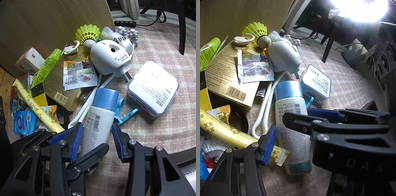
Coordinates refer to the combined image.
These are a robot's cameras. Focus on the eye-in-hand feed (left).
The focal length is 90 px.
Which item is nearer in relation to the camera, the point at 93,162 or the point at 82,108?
the point at 93,162

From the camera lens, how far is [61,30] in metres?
0.18

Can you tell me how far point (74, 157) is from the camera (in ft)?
0.22

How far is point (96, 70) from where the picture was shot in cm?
16.6

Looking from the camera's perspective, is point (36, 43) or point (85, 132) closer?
point (85, 132)

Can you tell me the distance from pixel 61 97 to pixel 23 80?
0.16m

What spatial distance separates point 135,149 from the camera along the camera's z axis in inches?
2.60

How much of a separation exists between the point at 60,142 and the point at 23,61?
0.912 feet

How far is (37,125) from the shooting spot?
16.0 centimetres

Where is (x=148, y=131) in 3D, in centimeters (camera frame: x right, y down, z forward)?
(8.0, 5.3, 12.7)

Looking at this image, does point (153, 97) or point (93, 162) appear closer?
point (93, 162)

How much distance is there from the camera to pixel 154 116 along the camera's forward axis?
0.12m

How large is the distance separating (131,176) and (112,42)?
0.17 metres

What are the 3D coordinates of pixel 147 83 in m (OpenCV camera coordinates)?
(0.074, -0.022, 0.124)

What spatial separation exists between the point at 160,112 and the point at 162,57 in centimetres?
12.6

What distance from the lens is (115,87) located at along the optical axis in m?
0.17

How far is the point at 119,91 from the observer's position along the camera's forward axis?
6.38 inches
